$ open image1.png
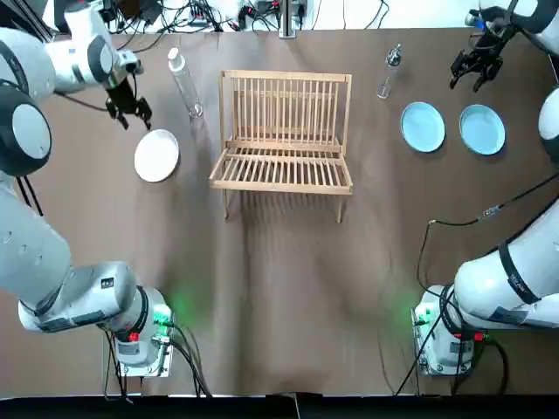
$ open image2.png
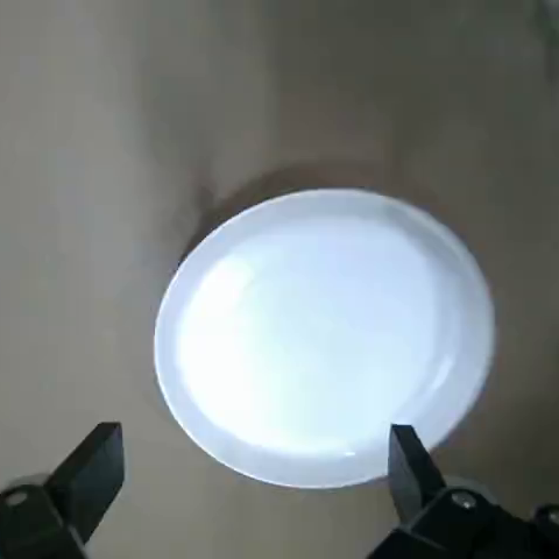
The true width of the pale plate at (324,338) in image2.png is 0.192 meters.
